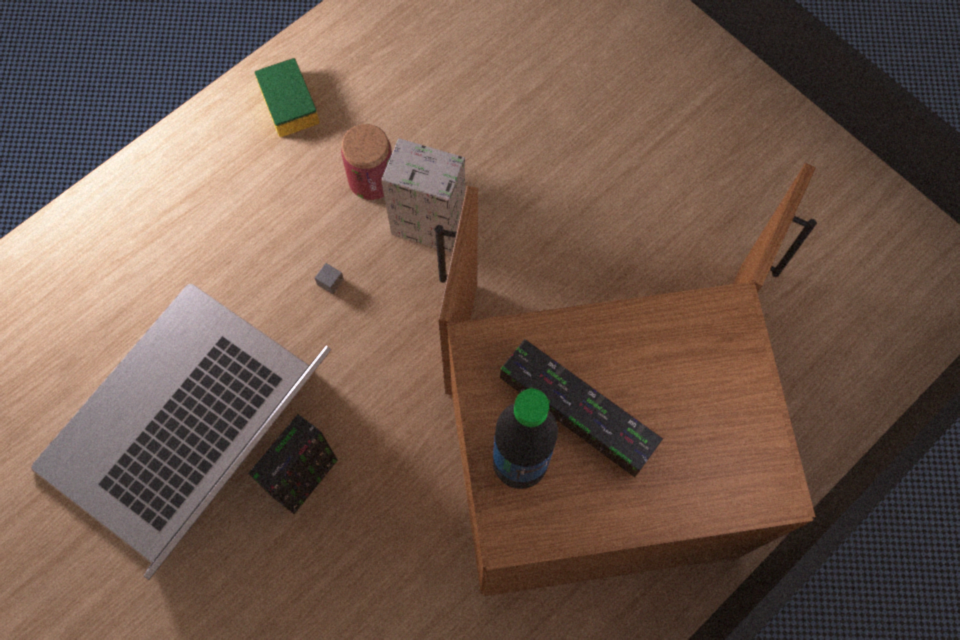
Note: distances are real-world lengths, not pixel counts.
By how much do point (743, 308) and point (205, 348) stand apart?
758 millimetres

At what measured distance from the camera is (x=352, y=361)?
1476 mm

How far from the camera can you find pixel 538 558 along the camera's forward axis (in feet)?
3.528

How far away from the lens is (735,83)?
64.57 inches

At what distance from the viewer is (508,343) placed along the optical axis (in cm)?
115.7

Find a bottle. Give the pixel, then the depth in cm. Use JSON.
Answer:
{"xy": [524, 440], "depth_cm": 94.3}

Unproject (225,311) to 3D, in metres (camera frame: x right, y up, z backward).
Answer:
(-0.370, 0.012, -1.489)

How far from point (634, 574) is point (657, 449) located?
329mm

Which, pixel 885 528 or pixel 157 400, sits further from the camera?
pixel 885 528

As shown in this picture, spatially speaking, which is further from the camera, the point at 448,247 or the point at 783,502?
the point at 448,247

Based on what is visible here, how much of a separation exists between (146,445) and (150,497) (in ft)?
0.242

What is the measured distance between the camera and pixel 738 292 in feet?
3.870

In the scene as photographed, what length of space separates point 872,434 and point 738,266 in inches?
12.05

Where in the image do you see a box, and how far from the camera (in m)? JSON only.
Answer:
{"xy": [423, 192], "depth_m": 1.375}

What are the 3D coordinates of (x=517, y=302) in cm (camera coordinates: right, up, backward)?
(5.5, 2.6, -150.9)

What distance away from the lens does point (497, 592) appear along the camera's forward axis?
4.390ft

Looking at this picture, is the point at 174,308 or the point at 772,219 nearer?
the point at 772,219

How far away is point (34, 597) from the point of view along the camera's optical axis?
136.1 centimetres

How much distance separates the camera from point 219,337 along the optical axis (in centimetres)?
147.5
